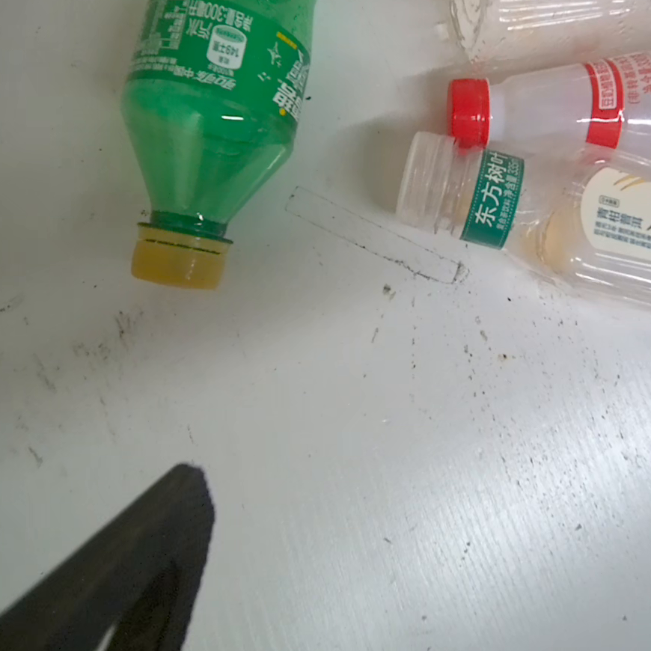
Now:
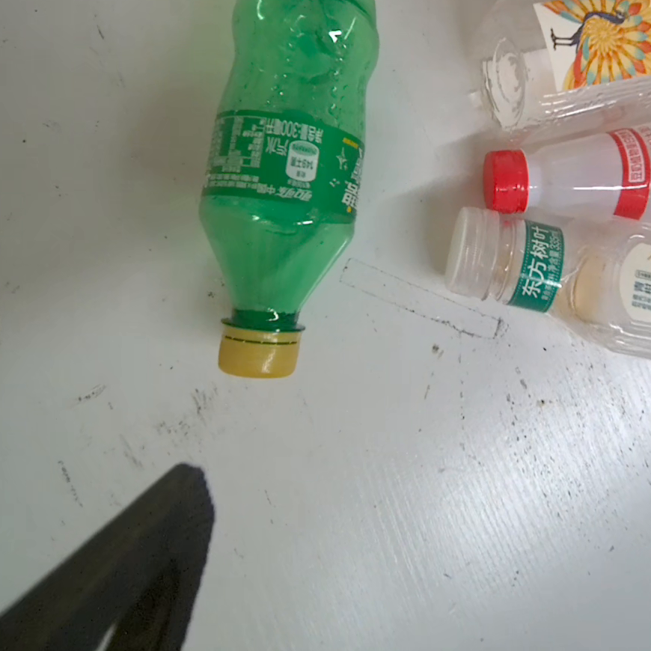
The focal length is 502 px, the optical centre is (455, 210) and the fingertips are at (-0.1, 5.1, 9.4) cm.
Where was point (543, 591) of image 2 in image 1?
[497, 567]
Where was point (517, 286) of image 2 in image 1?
[469, 213]
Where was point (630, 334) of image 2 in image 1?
[592, 267]
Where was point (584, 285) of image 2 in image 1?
[553, 231]
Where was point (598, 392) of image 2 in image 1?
[567, 351]
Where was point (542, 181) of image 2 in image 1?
[505, 110]
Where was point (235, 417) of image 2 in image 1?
[160, 345]
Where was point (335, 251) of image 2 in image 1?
[271, 160]
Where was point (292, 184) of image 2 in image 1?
[214, 69]
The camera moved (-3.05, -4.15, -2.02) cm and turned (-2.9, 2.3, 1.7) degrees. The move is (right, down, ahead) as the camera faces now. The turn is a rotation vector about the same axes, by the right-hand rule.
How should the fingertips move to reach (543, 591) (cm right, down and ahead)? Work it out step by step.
Match in image 1: (497, 567)
Lens distortion: small, but non-square pixels can throw off triangulation
Estimated depth ≈ 25.3 cm
Right of the camera ≈ 4.5 cm
Down from the camera ≈ 18.0 cm
Offset = (right, down, depth) - fingertips = (4.5, 18.0, 25.3) - (-0.1, 5.1, 9.4) = (4.6, 12.9, 15.9) cm
Between the fingers? no
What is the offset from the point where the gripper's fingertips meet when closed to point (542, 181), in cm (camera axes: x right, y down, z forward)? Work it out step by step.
Match in image 1: (505, 110)
Lens distortion: small
Without the rotation = (505, 110) rotated by (2.9, -2.3, -1.7) degrees = (482, 82)
Parallax in y = 82 - 181 = -99 px
Pixels from centre = 82 - 210 = -128 px
Depth = (focal length × move down - pixels from centre × move ahead) / parallax = (502 × (-4.15) - (-128) × (-2.02)) / (-99) = (-2083.3 - 258.56) / (-99) = -2341.86 / (-99) = 23.7 cm
Right of the camera = (x - centre x) × depth / focal length = (542 - 455) × 23.7 / 502 = 4.1 cm
Down from the camera = (y - centre y) × depth / focal length = (181 - 210) × 23.7 / 502 = -1.4 cm
Offset = (right, down, depth) - fingertips = (4.1, -1.4, 23.7) - (-0.1, 5.1, 9.4) = (4.2, -6.5, 14.3) cm
Between the fingers? no
